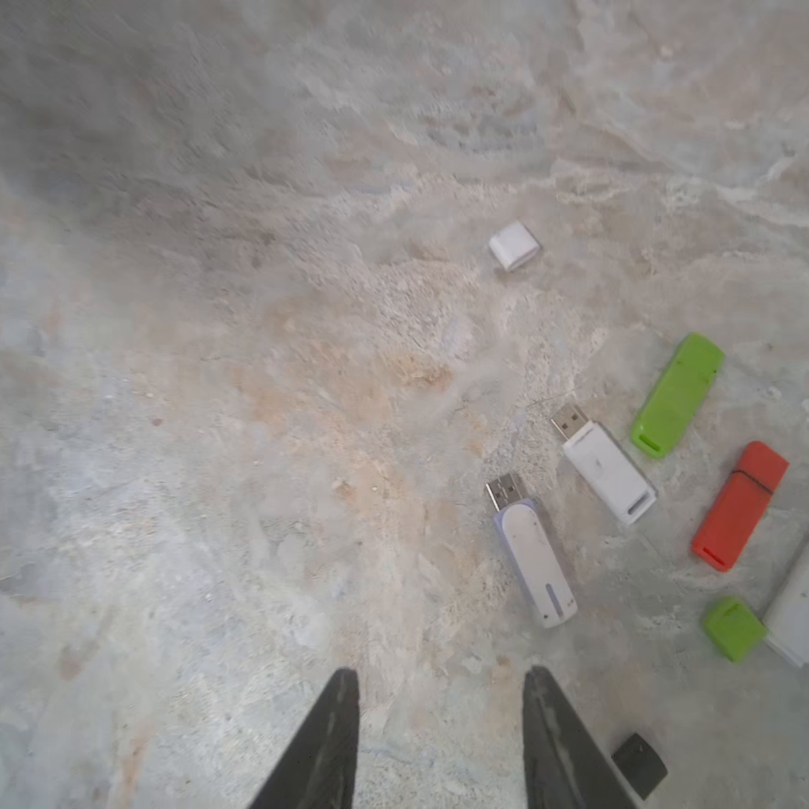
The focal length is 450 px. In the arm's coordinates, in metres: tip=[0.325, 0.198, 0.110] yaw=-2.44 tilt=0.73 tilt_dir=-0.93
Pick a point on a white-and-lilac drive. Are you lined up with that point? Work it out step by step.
White-and-lilac drive: at (533, 559)
Spot straight below the gripper: (427, 623)
Offset right in the image ≈ 0.043 m
Offset up in the image ≈ 0.024 m
Image right, in the arm's axes = (cos(yaw), sin(yaw)) = (cos(-2.44), sin(-2.44)) = (-0.764, -0.645)
Image up, in the arm's axes = (-sin(yaw), cos(yaw)) = (0.645, -0.764)
Move = offset right · image right + offset up · image up = 0.043 · (-0.764, -0.645) + 0.024 · (0.645, -0.764) = (-0.017, -0.046) m
New position = tip + move = (0.325, 0.198) + (-0.017, -0.046) = (0.308, 0.152) m
Distance to move = √((-0.017)² + (-0.046)²) = 0.049 m
Lined up (within 0.02 m)? 0.049 ≥ 0.02, so no
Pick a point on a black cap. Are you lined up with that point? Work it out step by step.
Black cap: at (638, 765)
Spot straight below the gripper: (427, 623)
Offset right in the image ≈ 0.084 m
Offset up in the image ≈ -0.049 m
Image right, in the arm's axes = (cos(yaw), sin(yaw)) = (cos(-2.44), sin(-2.44)) = (-0.764, -0.645)
Image up, in the arm's axes = (-sin(yaw), cos(yaw)) = (0.645, -0.764)
Move = offset right · image right + offset up · image up = 0.084 · (-0.764, -0.645) + (-0.049) · (0.645, -0.764) = (-0.096, -0.017) m
New position = tip + move = (0.325, 0.198) + (-0.096, -0.017) = (0.229, 0.181) m
Distance to move = √((-0.096)² + (-0.017)²) = 0.097 m
Lined up (within 0.02 m)? 0.097 ≥ 0.02, so no
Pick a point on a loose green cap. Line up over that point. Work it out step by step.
Loose green cap: at (733, 628)
Spot straight below the gripper: (427, 623)
Offset right in the image ≈ 0.128 m
Offset up in the image ≈ -0.001 m
Image right, in the arm's axes = (cos(yaw), sin(yaw)) = (cos(-2.44), sin(-2.44)) = (-0.764, -0.645)
Image up, in the arm's axes = (-sin(yaw), cos(yaw)) = (0.645, -0.764)
Move = offset right · image right + offset up · image up = 0.128 · (-0.764, -0.645) + (-0.001) · (0.645, -0.764) = (-0.098, -0.082) m
New position = tip + move = (0.325, 0.198) + (-0.098, -0.082) = (0.227, 0.116) m
Distance to move = √((-0.098)² + (-0.082)²) = 0.128 m
Already lined up (within 0.02 m)? 0.128 ≥ 0.02, so no
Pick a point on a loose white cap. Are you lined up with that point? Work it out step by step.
Loose white cap: at (512, 246)
Spot straight below the gripper: (427, 623)
Offset right in the image ≈ 0.038 m
Offset up in the image ≈ 0.161 m
Image right, in the arm's axes = (cos(yaw), sin(yaw)) = (cos(-2.44), sin(-2.44)) = (-0.764, -0.645)
Image up, in the arm's axes = (-sin(yaw), cos(yaw)) = (0.645, -0.764)
Move = offset right · image right + offset up · image up = 0.038 · (-0.764, -0.645) + 0.161 · (0.645, -0.764) = (0.075, -0.148) m
New position = tip + move = (0.325, 0.198) + (0.075, -0.148) = (0.400, 0.050) m
Distance to move = √(0.075² + (-0.148)²) = 0.166 m
Lined up (within 0.02 m)? 0.166 ≥ 0.02, so no
